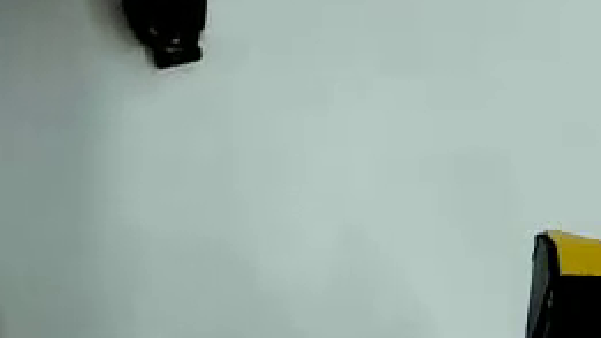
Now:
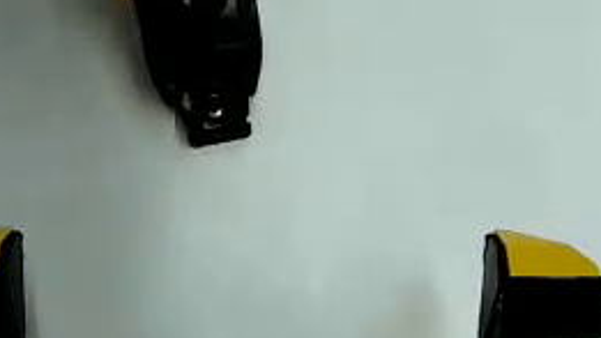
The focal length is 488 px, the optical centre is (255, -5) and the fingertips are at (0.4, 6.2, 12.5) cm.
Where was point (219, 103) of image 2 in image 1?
[178, 35]
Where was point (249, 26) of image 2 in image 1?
out of view
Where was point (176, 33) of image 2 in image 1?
out of view
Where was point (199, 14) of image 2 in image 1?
out of view
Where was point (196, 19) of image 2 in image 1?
out of view
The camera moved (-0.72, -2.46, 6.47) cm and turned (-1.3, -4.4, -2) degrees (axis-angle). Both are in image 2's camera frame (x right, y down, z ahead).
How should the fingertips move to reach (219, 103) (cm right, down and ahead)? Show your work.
In image 1: (178, 35)
Lens distortion: small
Corrected for the turn = (178, 35) rotated by (1.3, 4.4, 2) degrees = (215, 22)
Disparity in y = 22 - 103 = -81 px
Pixels from centre = 22 - (-5) = 27 px
Depth = (focal length * move down - pixels from centre * move ahead) / disparity = (488 * (-2.46) - 27 * 6.47) / (-81) = (-1200.48 - 174.69) / (-81) = -1375.17 / (-81) = 17.0 cm
Right of the camera = (x - centre x) * depth / focal length = (219 - 255) * 17.0 / 488 = -1.3 cm
Down from the camera = (y - centre y) * depth / focal length = (103 - (-5)) * 17.0 / 488 = 3.8 cm
Offset = (right, down, depth) - fingertips = (-1.3, 3.8, 17.0) - (0.4, 6.2, 12.5) = (-1.7, -2.4, 4.5) cm
Between the fingers? no
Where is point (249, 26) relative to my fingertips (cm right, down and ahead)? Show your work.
In image 1: out of view, so can't triangulate
Estimated depth ~ 16.8 cm
Right of the camera = (x - centre x) * depth / focal length = (249 - 255) * 16.8 / 488 = -0.2 cm
Down from the camera = (y - centre y) * depth / focal length = (26 - (-5)) * 16.8 / 488 = 1.1 cm
Offset = (right, down, depth) - fingertips = (-0.2, 1.1, 16.8) - (0.4, 6.2, 12.5) = (-0.6, -5.1, 4.3) cm
Between the fingers? no
